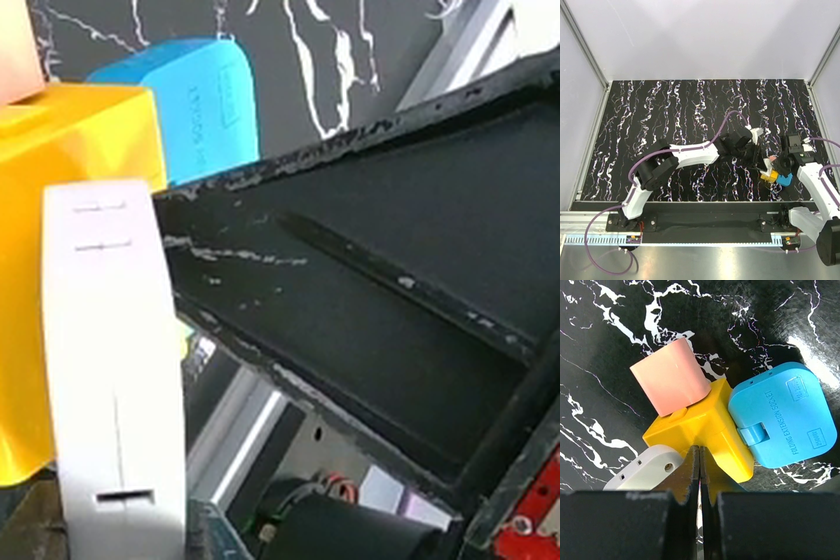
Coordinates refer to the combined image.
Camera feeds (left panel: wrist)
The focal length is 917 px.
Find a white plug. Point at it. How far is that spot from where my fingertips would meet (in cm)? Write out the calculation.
Where the fingertips would meet: pixel (134, 514), depth ≈ 14.9 cm
White plug: pixel (108, 341), depth ≈ 11.7 cm
Forward = object depth − fingertip depth = 11.7 − 14.9 = -3.2 cm
Right of the fingertips ≈ -0.3 cm
Down from the fingertips ≈ -2.6 cm
Distance = √(forward² + right² + down²) = √((-3.2)² + (-0.3)² + (-2.6)²) = 4.1 cm
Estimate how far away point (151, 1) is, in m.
0.259
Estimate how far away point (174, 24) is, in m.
0.269
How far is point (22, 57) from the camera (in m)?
0.169
